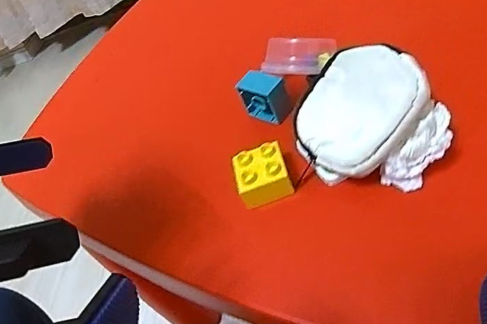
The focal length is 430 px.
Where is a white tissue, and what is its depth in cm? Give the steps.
Pixel: (401, 171)
Edge pixels: (391, 185), (450, 120)
Span in pixels = √((450 - 391)² + (185 - 120)²) = 88 px
Physical span ≈ 5.2 cm
Depth = focal length · physical span / span in pixels = 430 · 5.2 / 88 = 25.4 cm
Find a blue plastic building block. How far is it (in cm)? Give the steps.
Pixel: (265, 96)
Edge pixels: (252, 71), (278, 122)
Span in pixels = √((278 - 252)² + (122 - 71)²) = 57 px
Physical span ≈ 4.2 cm
Depth = focal length · physical span / span in pixels = 430 · 4.2 / 57 = 31.7 cm
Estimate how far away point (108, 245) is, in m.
0.28
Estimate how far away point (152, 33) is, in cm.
46.0
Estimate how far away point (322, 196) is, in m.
0.27
